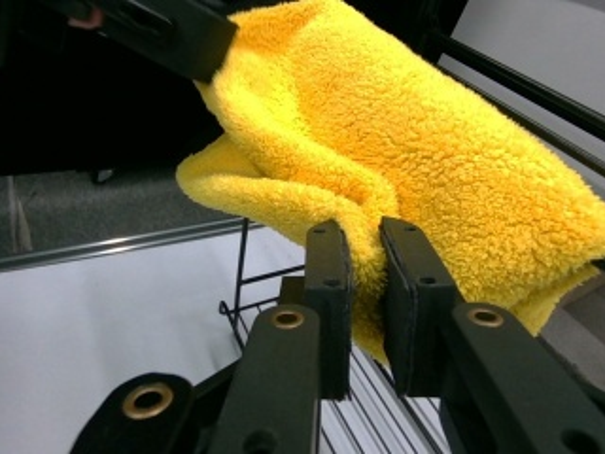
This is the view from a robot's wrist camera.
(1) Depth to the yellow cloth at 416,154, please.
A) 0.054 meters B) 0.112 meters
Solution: B
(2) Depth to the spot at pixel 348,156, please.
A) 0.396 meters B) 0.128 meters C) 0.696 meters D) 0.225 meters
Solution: B
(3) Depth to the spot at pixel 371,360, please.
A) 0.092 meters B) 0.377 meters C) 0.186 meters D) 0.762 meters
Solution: B
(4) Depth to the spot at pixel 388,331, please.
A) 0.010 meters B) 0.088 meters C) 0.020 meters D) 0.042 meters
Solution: B
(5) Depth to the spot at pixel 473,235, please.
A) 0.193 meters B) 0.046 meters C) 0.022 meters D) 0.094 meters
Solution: D
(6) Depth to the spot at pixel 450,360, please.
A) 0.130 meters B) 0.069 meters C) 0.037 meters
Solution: B
